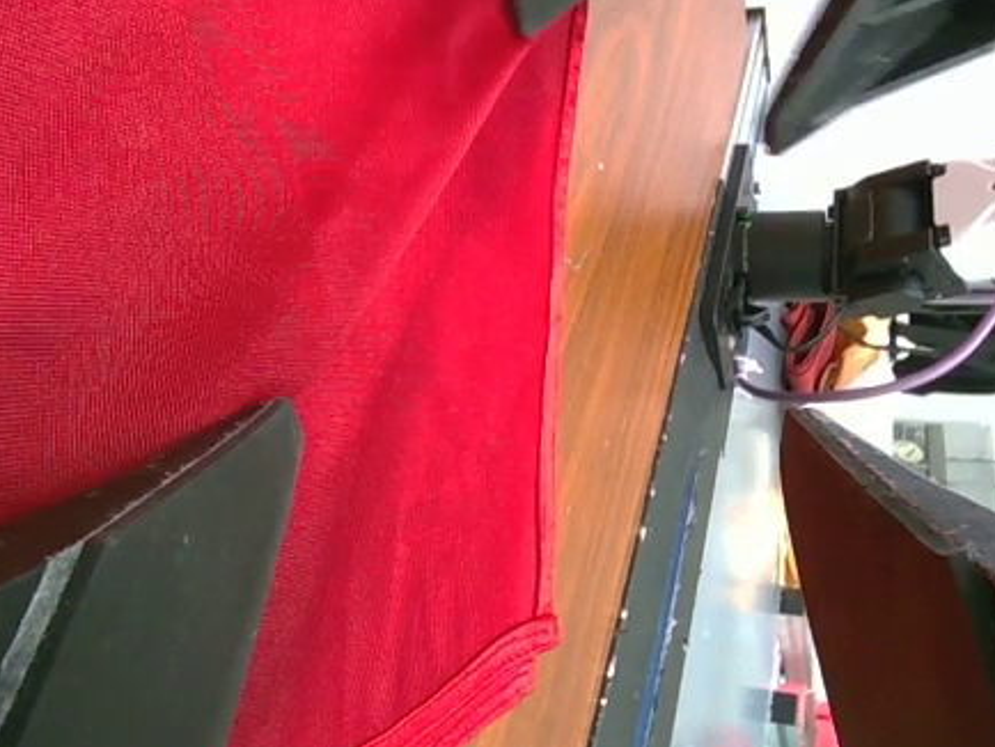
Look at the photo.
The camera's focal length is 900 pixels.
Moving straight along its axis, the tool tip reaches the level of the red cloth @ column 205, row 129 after 34 mm.
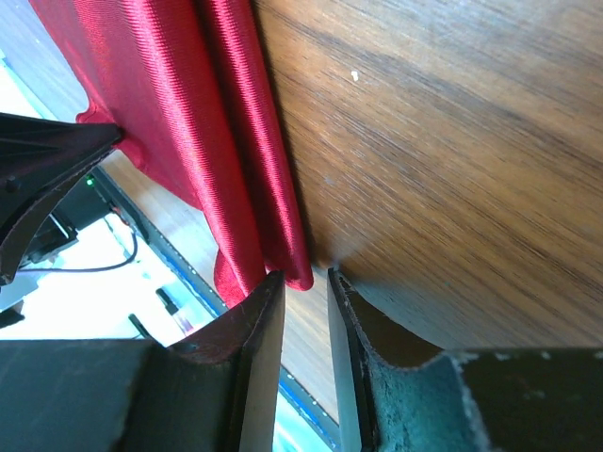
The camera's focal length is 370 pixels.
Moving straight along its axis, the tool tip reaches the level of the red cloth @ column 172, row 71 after 14 mm.
